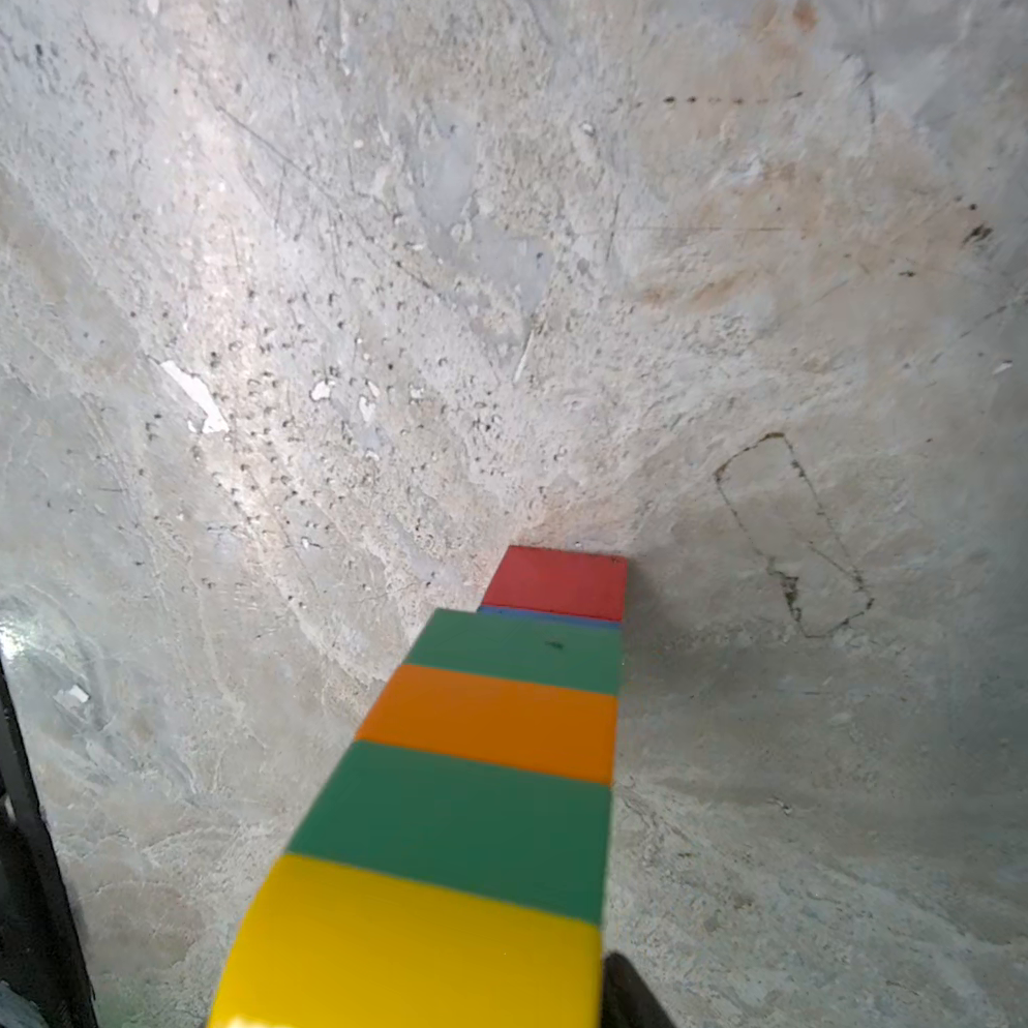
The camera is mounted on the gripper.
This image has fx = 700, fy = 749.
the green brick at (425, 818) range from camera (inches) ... 3.0
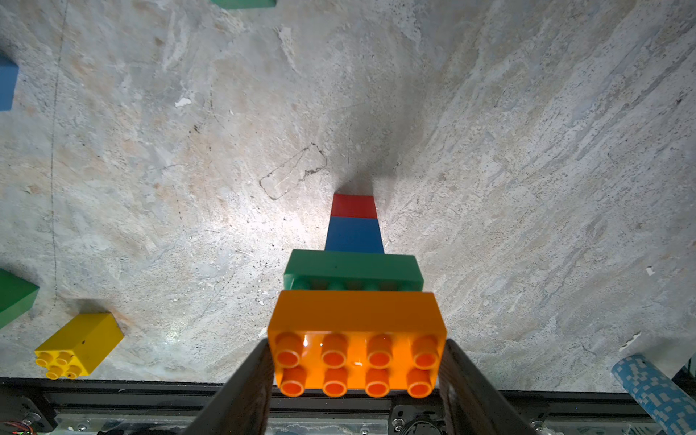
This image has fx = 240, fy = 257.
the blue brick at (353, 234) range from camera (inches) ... 5.8
